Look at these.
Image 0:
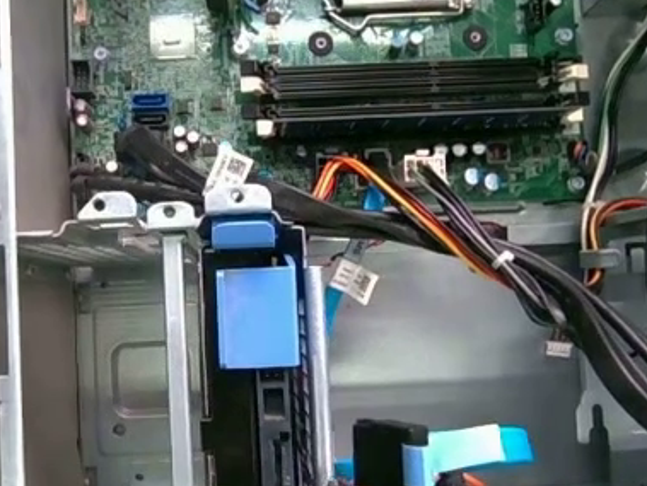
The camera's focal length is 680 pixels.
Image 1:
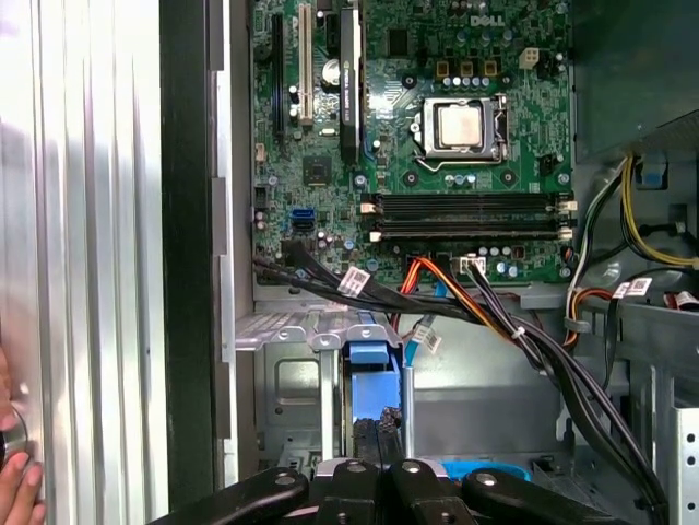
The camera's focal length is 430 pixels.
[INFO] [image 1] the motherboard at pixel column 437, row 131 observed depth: 326 mm
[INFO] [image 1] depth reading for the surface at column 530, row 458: 349 mm
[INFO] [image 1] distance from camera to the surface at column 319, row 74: 326 mm
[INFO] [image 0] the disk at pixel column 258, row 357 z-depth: 174 mm
